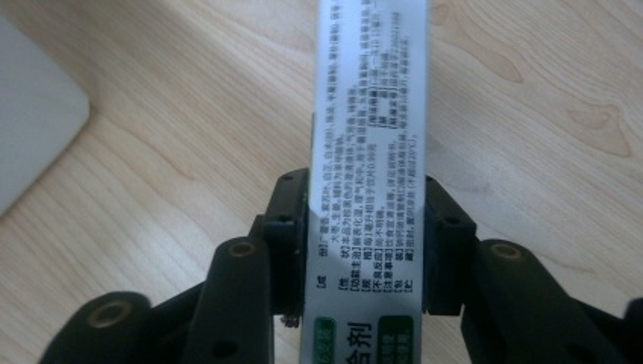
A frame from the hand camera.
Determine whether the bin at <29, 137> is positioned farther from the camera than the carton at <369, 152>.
yes

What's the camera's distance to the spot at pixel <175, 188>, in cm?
The camera is 16.9cm from the spot at pixel <175, 188>.

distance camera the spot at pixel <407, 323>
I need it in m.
Estimated at 0.078m.

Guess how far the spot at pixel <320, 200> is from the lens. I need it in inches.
The spot at pixel <320, 200> sits about 3.2in away.

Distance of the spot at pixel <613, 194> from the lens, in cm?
The depth is 17.1cm.

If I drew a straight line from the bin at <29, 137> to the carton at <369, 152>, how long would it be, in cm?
Just about 15.2cm.

